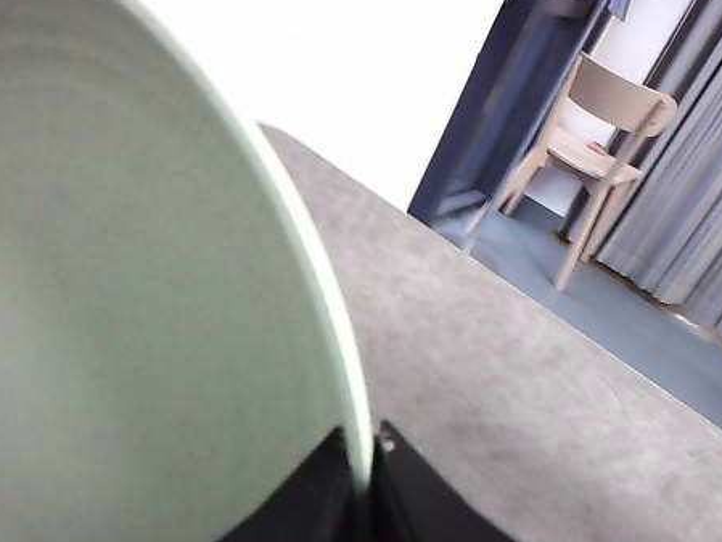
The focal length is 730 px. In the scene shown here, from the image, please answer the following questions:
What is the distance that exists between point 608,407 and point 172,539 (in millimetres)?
663

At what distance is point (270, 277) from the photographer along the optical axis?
13.9 cm

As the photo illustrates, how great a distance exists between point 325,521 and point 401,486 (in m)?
0.014

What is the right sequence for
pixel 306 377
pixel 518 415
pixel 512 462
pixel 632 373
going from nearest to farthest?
pixel 306 377
pixel 512 462
pixel 518 415
pixel 632 373

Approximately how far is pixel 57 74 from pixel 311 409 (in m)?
0.085

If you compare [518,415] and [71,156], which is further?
[518,415]

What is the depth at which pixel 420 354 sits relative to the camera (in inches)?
27.42

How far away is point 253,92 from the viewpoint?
3.168 ft

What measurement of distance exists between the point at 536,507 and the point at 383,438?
49.0cm

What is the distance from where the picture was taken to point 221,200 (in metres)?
0.140

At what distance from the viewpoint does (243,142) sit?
0.420 ft

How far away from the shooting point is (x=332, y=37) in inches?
40.79

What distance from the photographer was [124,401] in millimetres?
169

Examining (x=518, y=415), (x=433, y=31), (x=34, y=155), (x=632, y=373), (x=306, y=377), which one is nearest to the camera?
(x=306, y=377)

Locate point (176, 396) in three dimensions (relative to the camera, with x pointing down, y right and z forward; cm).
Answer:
(2.8, -4.1, 16.1)

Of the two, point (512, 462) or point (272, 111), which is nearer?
point (512, 462)

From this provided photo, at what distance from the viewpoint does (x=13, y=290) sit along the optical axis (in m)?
0.176

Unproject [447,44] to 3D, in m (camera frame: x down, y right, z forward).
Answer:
(-0.413, 0.158, 1.351)

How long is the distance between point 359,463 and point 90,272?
3.33 inches

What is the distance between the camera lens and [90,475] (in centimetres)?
17.7

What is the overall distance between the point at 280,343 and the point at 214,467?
0.122ft

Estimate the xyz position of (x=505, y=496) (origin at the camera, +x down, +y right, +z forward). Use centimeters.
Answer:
(17.7, 11.4, 56.8)

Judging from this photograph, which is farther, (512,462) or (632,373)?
(632,373)
